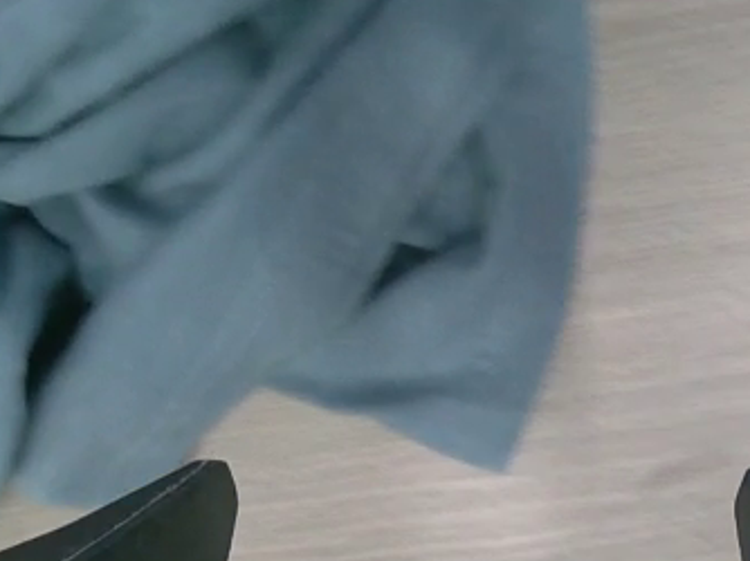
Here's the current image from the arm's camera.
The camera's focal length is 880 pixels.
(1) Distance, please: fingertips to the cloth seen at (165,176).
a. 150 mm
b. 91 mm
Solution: a. 150 mm
